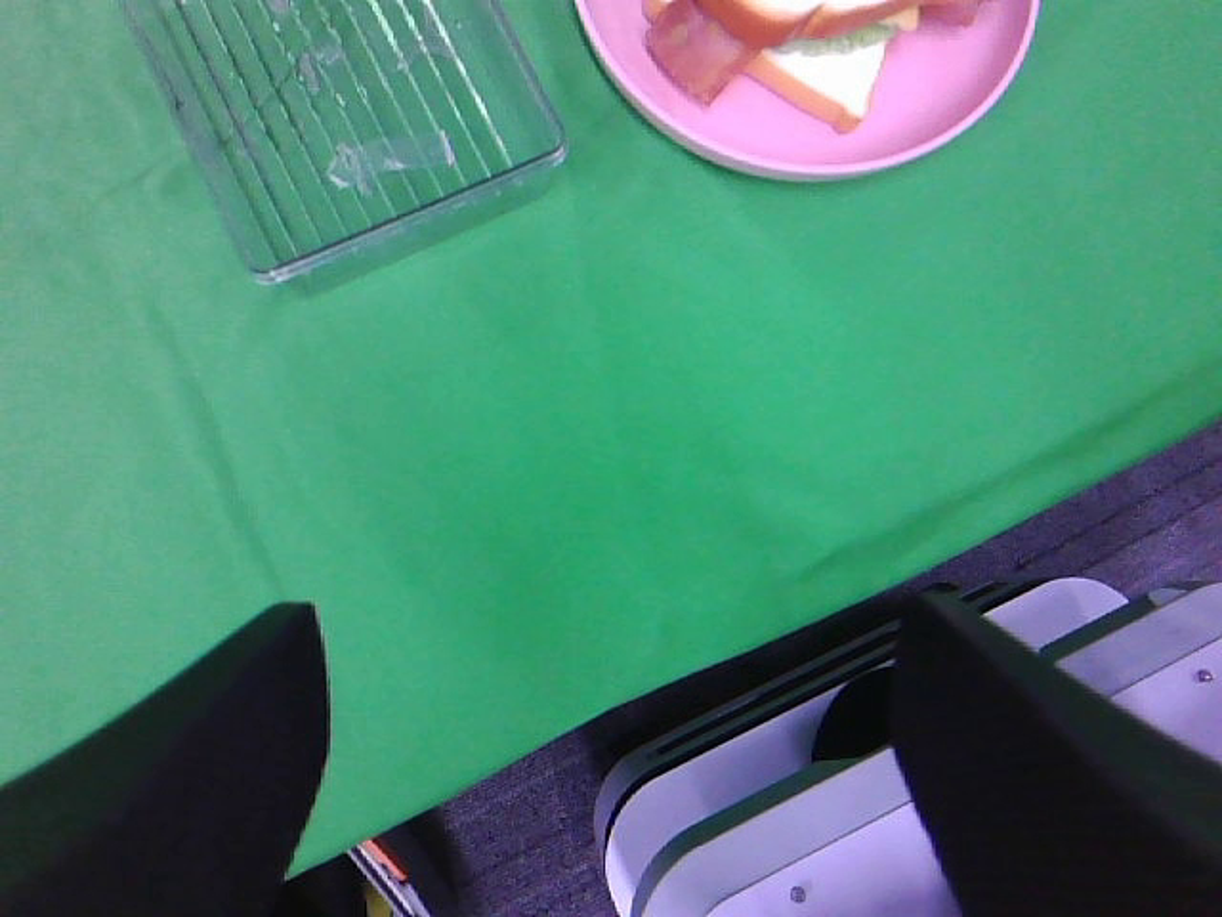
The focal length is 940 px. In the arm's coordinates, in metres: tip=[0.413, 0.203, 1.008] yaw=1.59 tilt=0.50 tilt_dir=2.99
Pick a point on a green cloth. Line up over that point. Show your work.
Green cloth: at (655, 419)
Going straight down, the gripper lands at: (531, 574)
Gap right in the picture ≈ 0.052 m
Gap up in the picture ≈ 0.067 m
Picture right, in the arm's axes = (cos(yaw), sin(yaw)) = (cos(1.59), sin(1.59)) = (-0.019, 1.000)
Picture up, in the arm's axes = (-sin(yaw), cos(yaw)) = (-1.000, -0.019)
Move = gap right × picture right + gap up × picture up = 0.052 × (-0.019, 1.000) + 0.067 × (-1.000, -0.019) = (-0.068, 0.051) m
New position = tip + move = (0.413, 0.203) + (-0.068, 0.051) = (0.345, 0.254) m
Length of the move = √((-0.068)² + 0.051²) = 0.085 m
Lined up before the move (within 0.02 m)? 0.085 ≥ 0.02, so no
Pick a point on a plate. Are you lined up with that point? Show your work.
Plate: at (948, 75)
Going straight down, the gripper lands at: (531, 574)
Gap right in the picture ≈ 0.181 m
Gap up in the picture ≈ 0.226 m
Picture right, in the arm's axes = (cos(yaw), sin(yaw)) = (cos(1.59), sin(1.59)) = (-0.019, 1.000)
Picture up, in the arm's axes = (-sin(yaw), cos(yaw)) = (-1.000, -0.019)
Move = gap right × picture right + gap up × picture up = 0.181 × (-0.019, 1.000) + 0.226 × (-1.000, -0.019) = (-0.229, 0.177) m
New position = tip + move = (0.413, 0.203) + (-0.229, 0.177) = (0.184, 0.380) m
Length of the move = √((-0.229)² + 0.177²) = 0.289 m
Lined up (within 0.02 m)? 0.289 ≥ 0.02, so no
